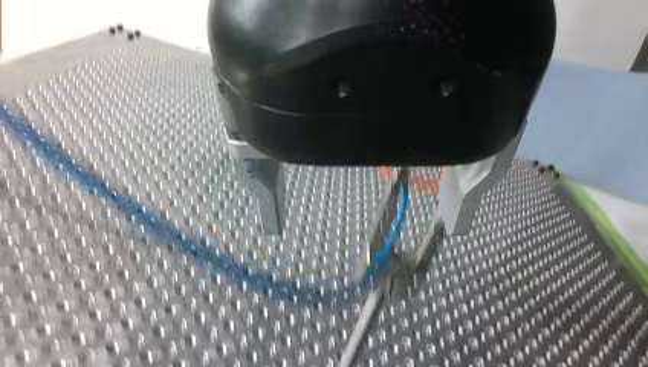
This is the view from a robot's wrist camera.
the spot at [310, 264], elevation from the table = 0.0 in
